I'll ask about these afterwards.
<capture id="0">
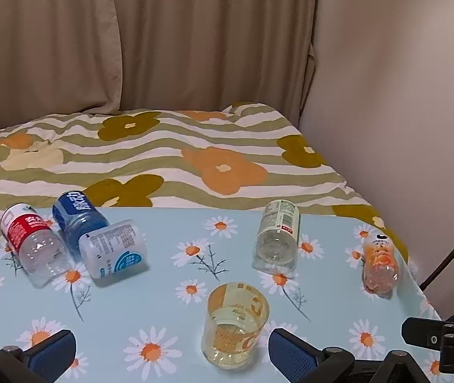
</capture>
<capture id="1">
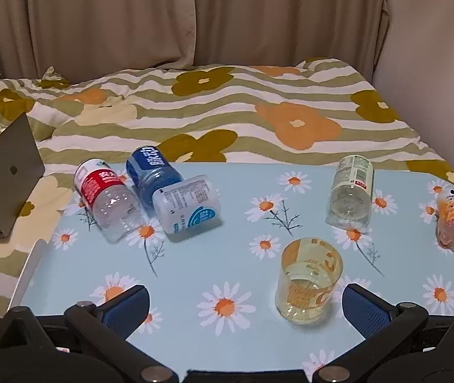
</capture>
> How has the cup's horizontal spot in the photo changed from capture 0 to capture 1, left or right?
right
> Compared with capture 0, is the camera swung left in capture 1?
yes
